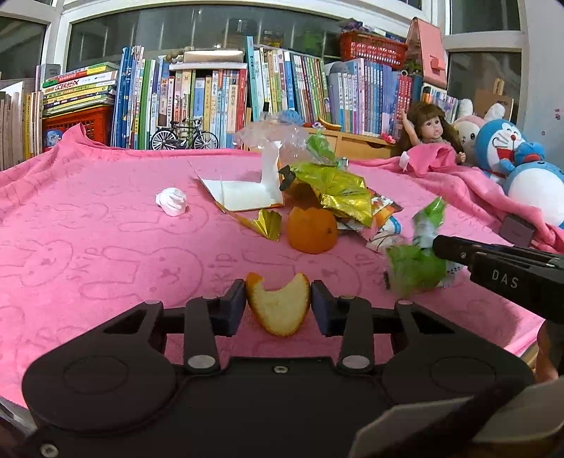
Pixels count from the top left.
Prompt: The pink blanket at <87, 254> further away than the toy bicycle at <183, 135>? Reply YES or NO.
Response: NO

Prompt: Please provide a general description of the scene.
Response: A surface covered with pink cloth holds a scattered pile of wrappers, crumpled white material and an orange-brown item. Behind it are a row of books, some baskets, a small bicycle model and several toys, with windows in the background. Black gripper jaws extend into view from the bottom of the picture.

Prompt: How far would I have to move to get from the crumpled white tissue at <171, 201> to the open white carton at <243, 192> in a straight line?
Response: 10.2 cm

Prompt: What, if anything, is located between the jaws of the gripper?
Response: A pale yellow piece with a notched upper edge and a browned tip is between the jaws.

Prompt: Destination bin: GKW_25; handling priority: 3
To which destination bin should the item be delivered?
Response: The item should be delivered to bin GKW_25.

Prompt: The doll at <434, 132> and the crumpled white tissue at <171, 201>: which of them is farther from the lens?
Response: the doll

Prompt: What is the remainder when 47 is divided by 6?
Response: The remainder is 5.

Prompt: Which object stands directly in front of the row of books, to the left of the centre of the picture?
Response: It is a small black model bicycle.

